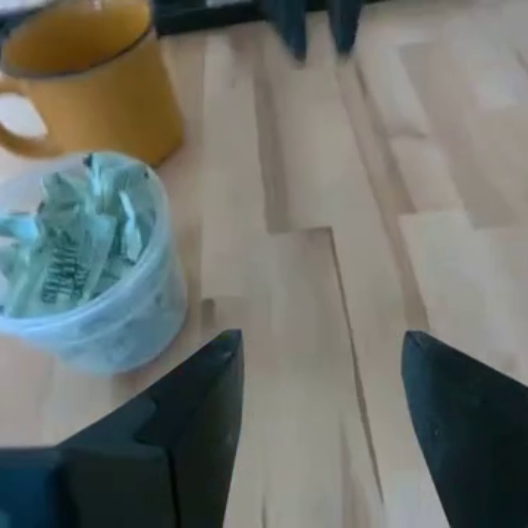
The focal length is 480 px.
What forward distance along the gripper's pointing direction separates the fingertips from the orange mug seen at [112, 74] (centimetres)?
22.3
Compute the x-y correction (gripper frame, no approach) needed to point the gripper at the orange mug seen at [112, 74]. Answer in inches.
left 4.6, up 2.7
